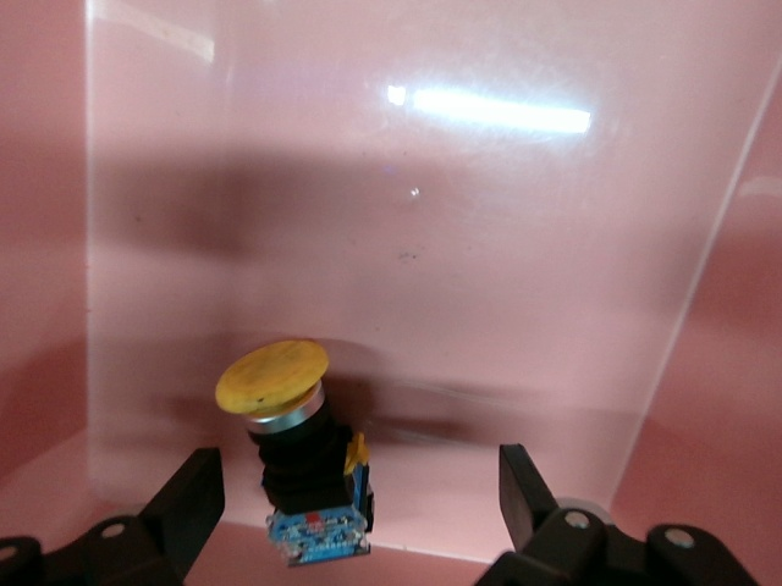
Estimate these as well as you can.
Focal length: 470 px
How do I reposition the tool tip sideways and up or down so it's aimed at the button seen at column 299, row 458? left: 21 mm, up: 5 mm
